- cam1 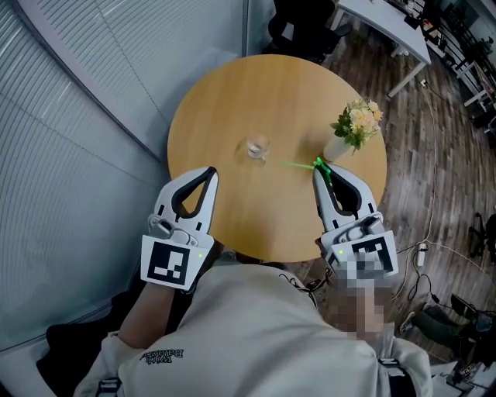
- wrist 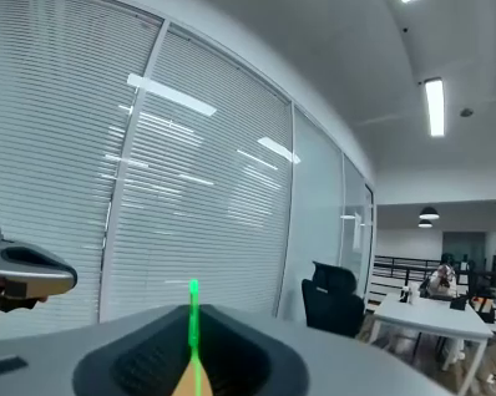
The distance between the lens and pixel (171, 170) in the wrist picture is 78.0cm.
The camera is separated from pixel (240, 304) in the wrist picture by 104.6cm.
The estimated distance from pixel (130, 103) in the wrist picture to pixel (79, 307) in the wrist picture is 88.6cm.
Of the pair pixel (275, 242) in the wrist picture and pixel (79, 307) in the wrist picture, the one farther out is pixel (275, 242) in the wrist picture.
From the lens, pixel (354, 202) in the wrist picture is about 262.2cm away.
